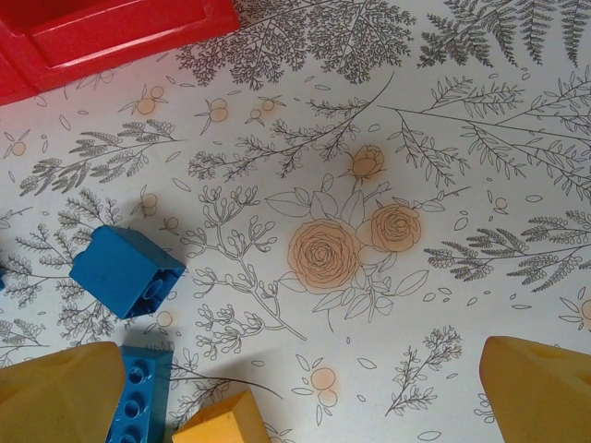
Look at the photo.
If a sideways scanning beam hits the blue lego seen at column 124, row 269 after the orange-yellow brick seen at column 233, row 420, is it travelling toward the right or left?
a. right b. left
b.
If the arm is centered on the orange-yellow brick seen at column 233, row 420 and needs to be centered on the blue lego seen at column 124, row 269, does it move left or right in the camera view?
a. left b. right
a.
